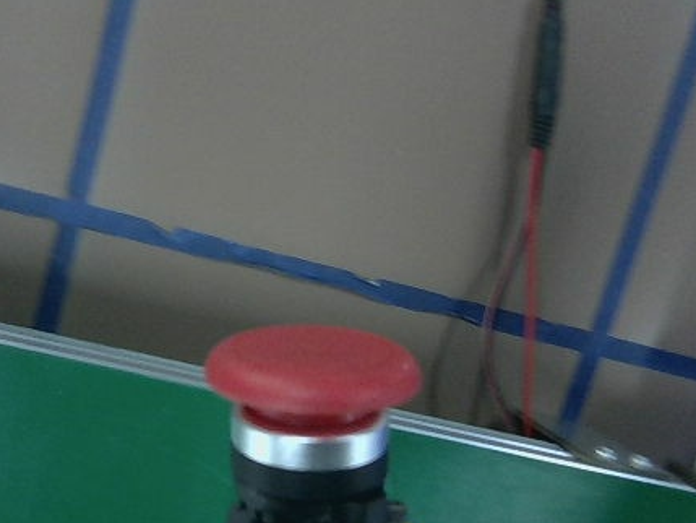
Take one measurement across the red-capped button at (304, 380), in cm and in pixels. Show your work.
Physical size ≈ 4.1 cm
Endpoints: (208, 380), (421, 380)
Size in the image = 421 − 208 = 213 px
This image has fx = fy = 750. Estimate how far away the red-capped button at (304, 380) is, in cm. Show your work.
Distance = focal length × physical size / size in the image = 750 × 4.1 / 213 = 14.4 cm
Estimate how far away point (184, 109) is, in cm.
30.4
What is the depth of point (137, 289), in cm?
31.7
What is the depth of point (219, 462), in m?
0.261
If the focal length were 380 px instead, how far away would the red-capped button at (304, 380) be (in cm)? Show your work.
Distance = focal length × physical size / size in the image = 380 × 4.1 / 213 = 7.3 cm
